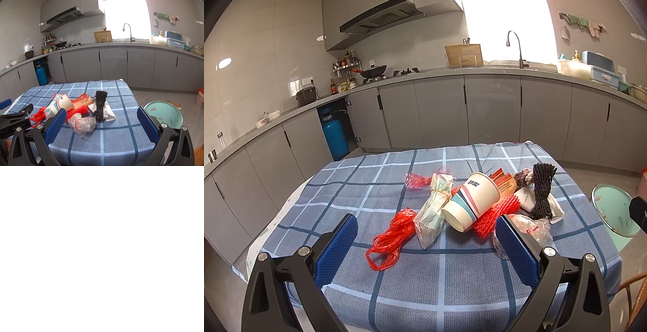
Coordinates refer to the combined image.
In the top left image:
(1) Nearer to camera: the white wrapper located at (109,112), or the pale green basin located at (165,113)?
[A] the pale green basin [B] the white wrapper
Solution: B
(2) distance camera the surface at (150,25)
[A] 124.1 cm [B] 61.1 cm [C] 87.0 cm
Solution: A
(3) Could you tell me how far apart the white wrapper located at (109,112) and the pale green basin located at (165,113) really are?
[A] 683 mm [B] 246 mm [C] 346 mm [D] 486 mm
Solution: C
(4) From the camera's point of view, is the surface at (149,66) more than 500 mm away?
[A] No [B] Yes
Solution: B
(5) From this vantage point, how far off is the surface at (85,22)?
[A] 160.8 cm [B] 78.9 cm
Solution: A
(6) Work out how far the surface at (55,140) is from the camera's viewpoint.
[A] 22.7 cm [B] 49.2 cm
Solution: A
